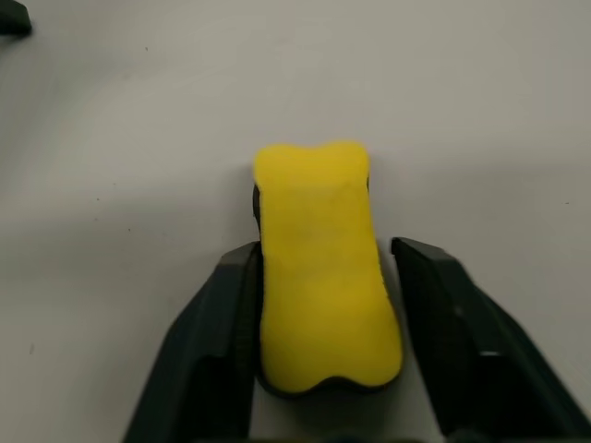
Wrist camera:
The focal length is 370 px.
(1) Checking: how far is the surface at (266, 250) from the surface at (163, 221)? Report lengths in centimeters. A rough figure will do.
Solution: about 4 centimeters
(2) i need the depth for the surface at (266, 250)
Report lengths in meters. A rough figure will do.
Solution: about 0.09 meters
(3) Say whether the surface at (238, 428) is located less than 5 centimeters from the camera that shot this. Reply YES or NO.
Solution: NO
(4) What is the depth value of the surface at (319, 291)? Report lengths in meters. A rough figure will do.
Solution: about 0.09 meters
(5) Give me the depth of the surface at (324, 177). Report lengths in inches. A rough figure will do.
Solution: about 4 inches
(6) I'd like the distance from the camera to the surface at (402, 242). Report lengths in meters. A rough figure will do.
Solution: about 0.10 meters
